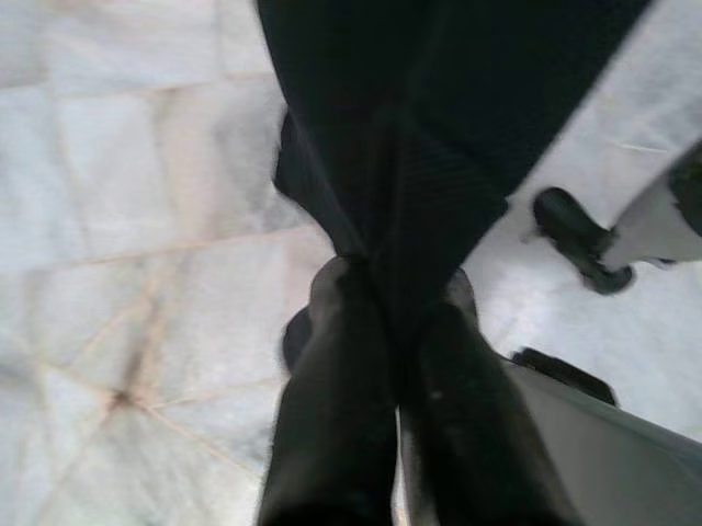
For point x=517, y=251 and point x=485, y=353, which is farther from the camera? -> point x=517, y=251
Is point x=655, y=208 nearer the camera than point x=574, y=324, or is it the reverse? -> point x=655, y=208
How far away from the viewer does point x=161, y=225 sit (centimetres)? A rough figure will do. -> 67
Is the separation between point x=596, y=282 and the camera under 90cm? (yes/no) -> yes
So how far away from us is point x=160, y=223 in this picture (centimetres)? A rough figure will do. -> 67
